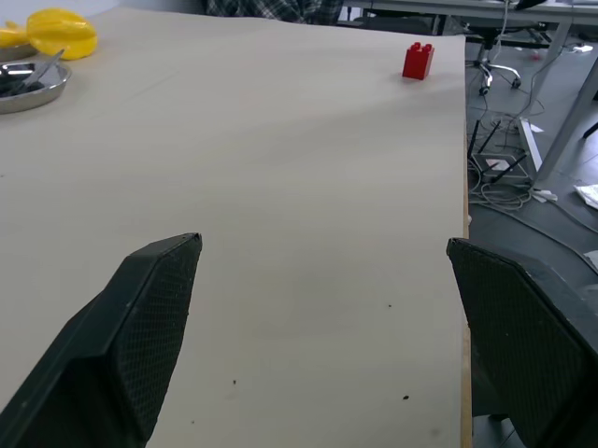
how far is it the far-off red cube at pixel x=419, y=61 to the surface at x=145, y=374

55 centimetres.

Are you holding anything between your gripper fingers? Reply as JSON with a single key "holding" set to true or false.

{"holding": false}

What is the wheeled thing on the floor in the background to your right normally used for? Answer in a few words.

Sitting on

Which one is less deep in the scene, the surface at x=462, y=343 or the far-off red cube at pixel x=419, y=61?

The surface at x=462, y=343.

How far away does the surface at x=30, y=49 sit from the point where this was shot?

56 centimetres.

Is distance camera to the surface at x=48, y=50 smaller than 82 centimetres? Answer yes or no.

Yes.

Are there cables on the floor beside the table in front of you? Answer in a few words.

Yes, there are cables

